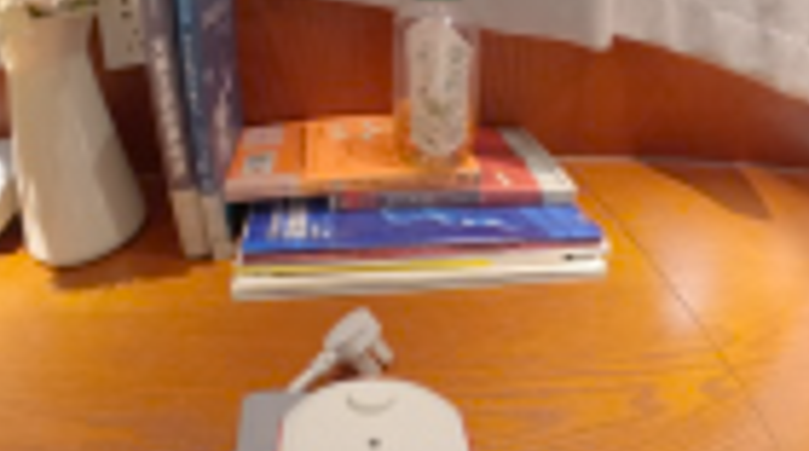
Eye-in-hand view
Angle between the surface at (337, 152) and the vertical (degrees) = 88
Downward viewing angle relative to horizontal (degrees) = 32
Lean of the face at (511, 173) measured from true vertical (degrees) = 89
